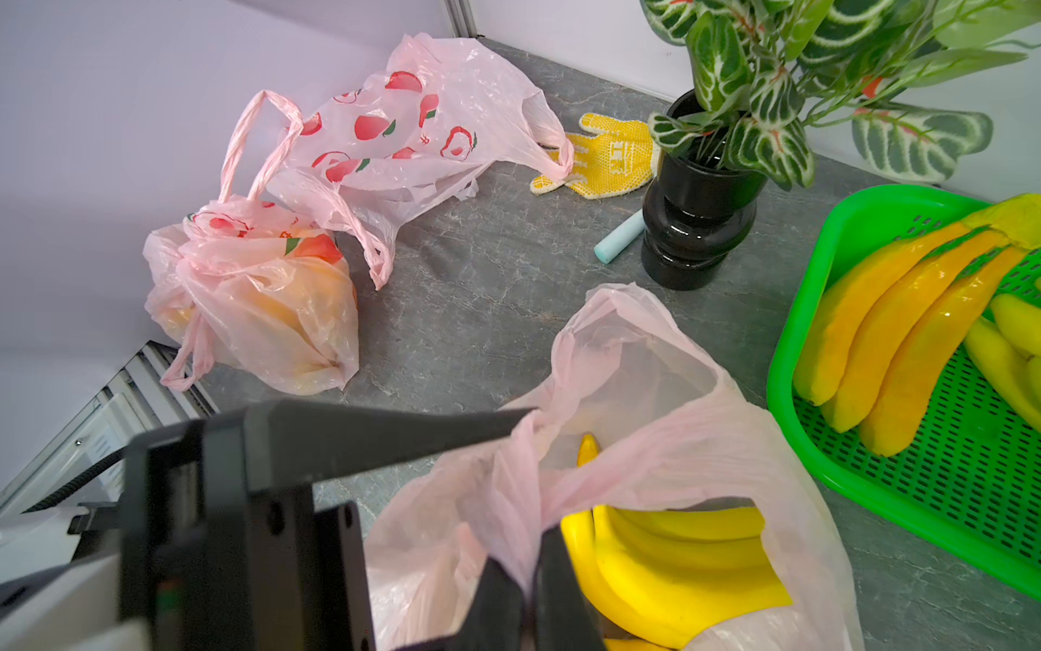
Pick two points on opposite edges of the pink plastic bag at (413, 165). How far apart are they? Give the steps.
Physical span ~ 31.7 cm
Edge pixels: (336, 229), (523, 75)
Span in the image = sqrt((523 - 336)**2 + (229 - 75)**2) = 242 px
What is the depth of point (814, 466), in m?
0.262
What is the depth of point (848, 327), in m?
0.336
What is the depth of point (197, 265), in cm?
36.2
